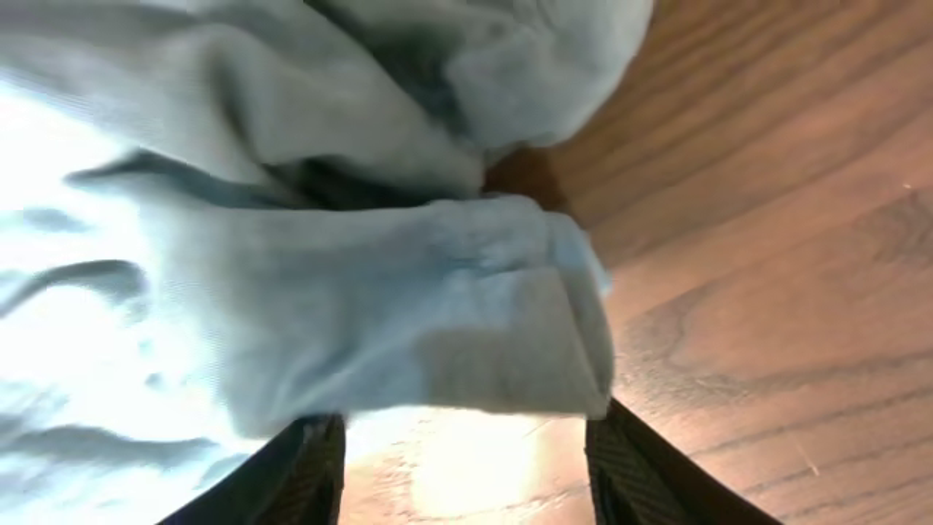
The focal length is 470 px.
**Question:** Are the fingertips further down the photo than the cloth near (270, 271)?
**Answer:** yep

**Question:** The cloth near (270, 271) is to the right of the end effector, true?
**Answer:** nope

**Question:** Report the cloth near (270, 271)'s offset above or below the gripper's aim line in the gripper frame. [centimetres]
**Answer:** 3.3 cm up

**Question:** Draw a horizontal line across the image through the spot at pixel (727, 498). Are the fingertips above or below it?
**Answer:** above

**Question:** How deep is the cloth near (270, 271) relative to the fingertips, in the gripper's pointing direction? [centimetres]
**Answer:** 0.7 cm

